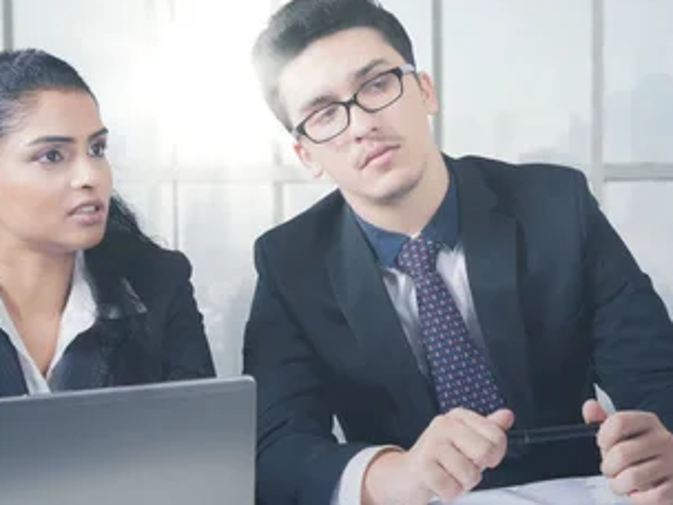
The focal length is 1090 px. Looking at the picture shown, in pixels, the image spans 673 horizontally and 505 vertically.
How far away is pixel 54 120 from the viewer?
2.13 m

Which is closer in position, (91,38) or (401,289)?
(401,289)

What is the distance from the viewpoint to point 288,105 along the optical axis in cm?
223

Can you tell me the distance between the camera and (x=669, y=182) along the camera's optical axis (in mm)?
3329

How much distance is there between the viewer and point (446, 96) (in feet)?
10.6

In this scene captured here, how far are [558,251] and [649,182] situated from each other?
1281 mm

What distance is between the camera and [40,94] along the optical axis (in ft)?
7.06

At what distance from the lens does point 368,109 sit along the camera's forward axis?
2.18m

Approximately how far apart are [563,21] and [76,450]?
8.36 feet

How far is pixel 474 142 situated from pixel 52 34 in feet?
4.08

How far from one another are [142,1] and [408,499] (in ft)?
6.81

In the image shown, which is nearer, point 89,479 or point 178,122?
point 89,479

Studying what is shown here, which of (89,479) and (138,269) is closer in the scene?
(89,479)

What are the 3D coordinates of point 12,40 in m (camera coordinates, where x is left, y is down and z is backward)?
(0.90, -0.59, -3.16)

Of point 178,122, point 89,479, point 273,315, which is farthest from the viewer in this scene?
point 178,122

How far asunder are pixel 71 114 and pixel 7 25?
1129mm

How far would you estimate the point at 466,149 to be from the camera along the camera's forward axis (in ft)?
10.6

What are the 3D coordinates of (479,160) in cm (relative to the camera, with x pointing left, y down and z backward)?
(-30, -19, -230)

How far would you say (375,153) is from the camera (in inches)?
85.0

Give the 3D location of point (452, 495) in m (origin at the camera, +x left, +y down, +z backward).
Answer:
(-0.15, 0.31, -1.40)

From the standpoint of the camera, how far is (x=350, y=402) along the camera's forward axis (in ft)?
6.97

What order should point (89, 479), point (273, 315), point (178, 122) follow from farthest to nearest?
point (178, 122) > point (273, 315) > point (89, 479)

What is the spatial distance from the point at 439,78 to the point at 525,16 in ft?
1.06
